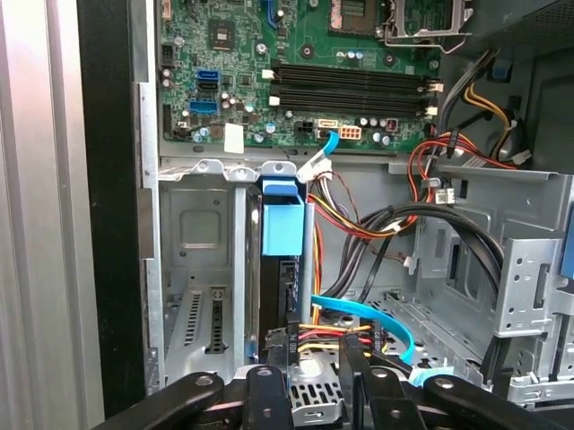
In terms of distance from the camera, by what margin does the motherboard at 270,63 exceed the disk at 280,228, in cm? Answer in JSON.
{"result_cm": 10.2}
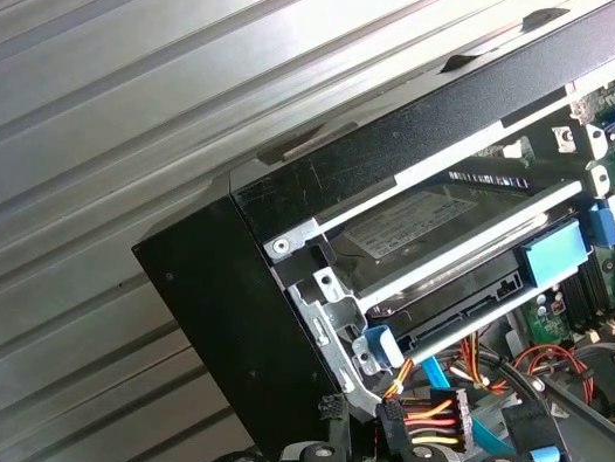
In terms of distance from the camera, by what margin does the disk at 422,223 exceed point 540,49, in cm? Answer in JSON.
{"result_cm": 9.7}
